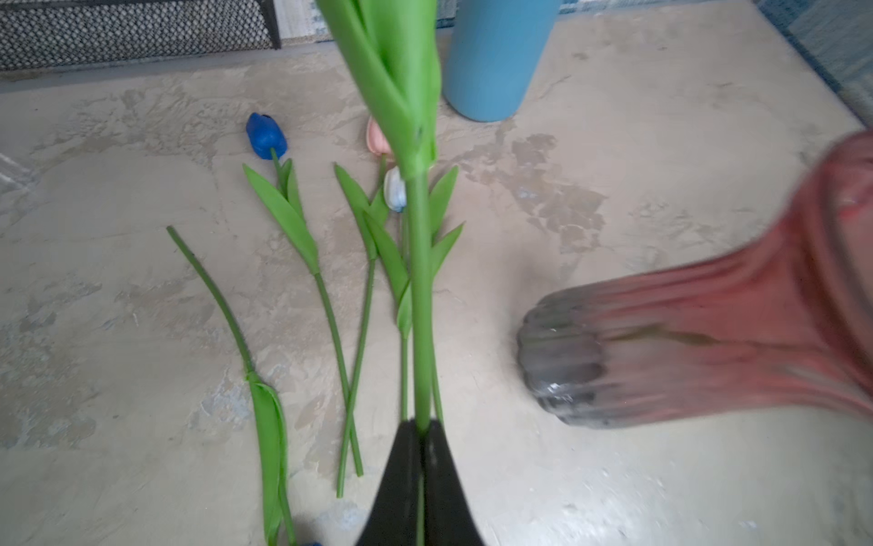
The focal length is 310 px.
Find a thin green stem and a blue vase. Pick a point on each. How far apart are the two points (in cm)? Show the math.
Thin green stem: pixel (371, 270), depth ≈ 28.7 cm
Blue vase: pixel (501, 29), depth ≈ 27.1 cm
Difference across the image ≈ 23.3 cm
Depth difference = 28.7 - 27.1 = 1.6 cm
Straight-line distance = √(difference across the image² + depth difference²) = √(23.3² + 1.6²) = 23.4 cm
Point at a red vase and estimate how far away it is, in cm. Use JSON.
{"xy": [744, 331], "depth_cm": 11.6}
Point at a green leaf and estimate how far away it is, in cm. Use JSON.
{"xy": [292, 222], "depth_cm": 26.8}
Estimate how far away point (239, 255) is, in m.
0.284
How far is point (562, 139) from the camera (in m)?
0.371
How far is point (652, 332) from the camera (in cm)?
15.1
